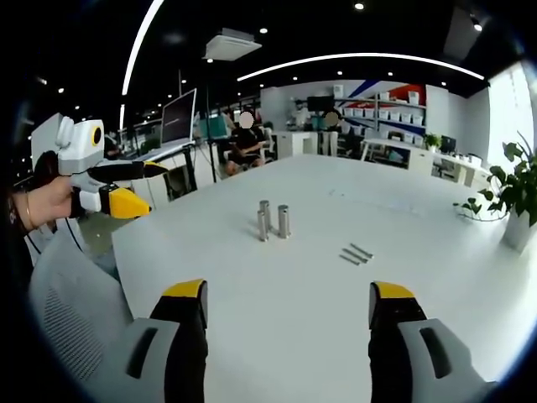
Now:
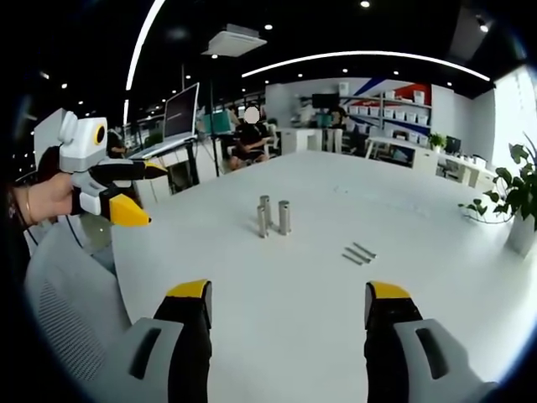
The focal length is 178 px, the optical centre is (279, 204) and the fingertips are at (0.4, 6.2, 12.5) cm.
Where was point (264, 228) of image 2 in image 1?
[264, 232]
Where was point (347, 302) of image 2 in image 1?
[346, 301]
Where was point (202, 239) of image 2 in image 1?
[203, 244]
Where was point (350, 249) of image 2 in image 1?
[347, 250]
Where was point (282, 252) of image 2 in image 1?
[281, 254]
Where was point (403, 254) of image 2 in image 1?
[399, 254]
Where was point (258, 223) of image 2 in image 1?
[259, 227]
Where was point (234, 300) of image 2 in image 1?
[236, 302]
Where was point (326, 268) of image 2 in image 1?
[325, 268]
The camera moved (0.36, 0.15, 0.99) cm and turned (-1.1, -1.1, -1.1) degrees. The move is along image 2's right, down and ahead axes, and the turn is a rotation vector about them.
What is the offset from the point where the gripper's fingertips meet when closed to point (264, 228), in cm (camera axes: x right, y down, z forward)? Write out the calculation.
Match in image 1: (264, 232)
Lens distortion: small
Corrected for the turn = (264, 232) rotated by (1.1, 1.1, 1.1) degrees = (267, 228)
Disparity in x = 267 − 264 = 3 px, too small to triangulate
Estimated depth ≈ 33.1 cm
Right of the camera = (x − centre x) × depth ÷ focal length = (264 − 279) × 33.1 ÷ 178 = -2.8 cm
Down from the camera = (y − centre y) × depth ÷ focal length = (228 − 204) × 33.1 ÷ 178 = 4.5 cm
From the fingertips = (right, down, depth) − fingertips = (-2.8, 4.5, 33.1) − (0.4, 6.2, 12.5) = (-3.2, -1.7, 20.6) cm
Would closing now pinch that exact spot? no
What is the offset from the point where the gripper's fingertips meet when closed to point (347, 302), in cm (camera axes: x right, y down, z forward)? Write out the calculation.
Match in image 1: (346, 301)
Lens distortion: too large to triangulate
Estimated depth ≈ 19.3 cm
Right of the camera ≈ 8.8 cm
Down from the camera ≈ 12.6 cm
From the fingertips = (right, down, depth) − fingertips = (8.8, 12.6, 19.3) − (0.4, 6.2, 12.5) = (8.4, 6.4, 6.8) cm
Would closing now pinch that exact spot? no
